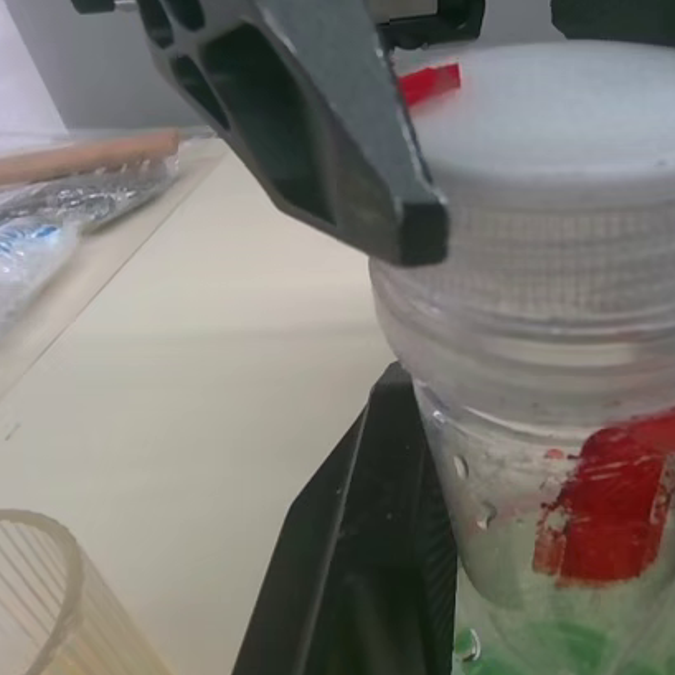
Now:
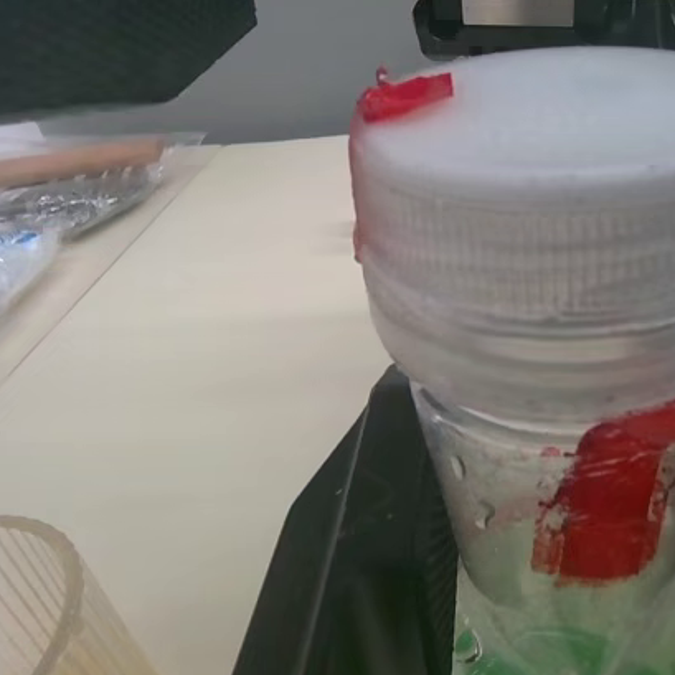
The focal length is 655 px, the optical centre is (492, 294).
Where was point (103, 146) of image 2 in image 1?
[121, 139]
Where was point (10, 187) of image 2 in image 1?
[32, 181]
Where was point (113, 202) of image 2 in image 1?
[131, 195]
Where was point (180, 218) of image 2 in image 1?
[197, 211]
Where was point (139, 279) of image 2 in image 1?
[156, 272]
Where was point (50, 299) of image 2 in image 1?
[70, 291]
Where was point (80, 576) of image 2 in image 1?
[81, 571]
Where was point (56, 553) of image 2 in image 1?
[59, 548]
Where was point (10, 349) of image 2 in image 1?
[32, 340]
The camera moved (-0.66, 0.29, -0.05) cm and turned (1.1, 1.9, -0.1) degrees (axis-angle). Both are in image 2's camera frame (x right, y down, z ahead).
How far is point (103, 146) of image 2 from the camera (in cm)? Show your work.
Same point in image 1: (121, 139)
Lens distortion: small
Without the rotation = (121, 139) rotated by (-1.1, -1.9, 0.1) degrees = (94, 149)
Parallax in x = 94 - 103 = -9 px, too small to triangulate
Depth ~ 53.8 cm
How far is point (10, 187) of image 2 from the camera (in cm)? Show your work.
Same point in image 1: (32, 181)
Lens distortion: too large to triangulate
Depth ~ 51.4 cm
